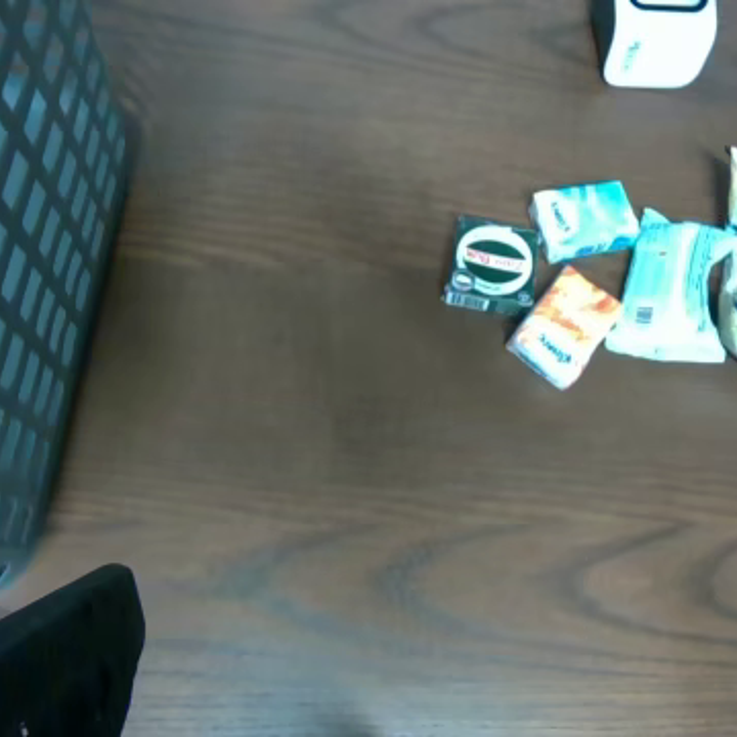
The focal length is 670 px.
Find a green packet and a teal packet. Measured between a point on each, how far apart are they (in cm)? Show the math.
Green packet: at (496, 256), depth ≈ 48.1 cm
Teal packet: at (582, 213), depth ≈ 49.6 cm
Offset across the image ≈ 7.4 cm
Depth offset = 49.6 − 48.1 = 1.5 cm
Straight-line distance = √(offset across the image² + depth offset²) = √(7.4² + 1.5²) = 7.6 cm
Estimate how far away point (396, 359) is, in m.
0.469
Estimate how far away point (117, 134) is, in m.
0.430
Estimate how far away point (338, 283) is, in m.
0.483
